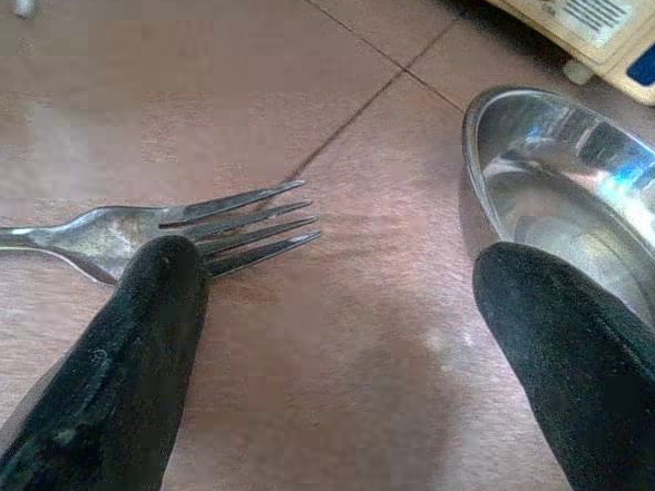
In camera coordinates, the steel fork at 164,225 has a depth of 11.9 centimetres.
Comparing the surface at 517,362 and the surface at 359,345, the more distant object is the surface at 359,345.
Along the camera's viewing axis, the surface at 170,302 is 7.8 centimetres out.
The camera sees the surface at 505,320 at a depth of 9.3 centimetres.
Seen from the camera, the surface at 539,313 lies at a depth of 8.1 centimetres.
The distance from the camera to the surface at 258,174 is 14.3 centimetres.
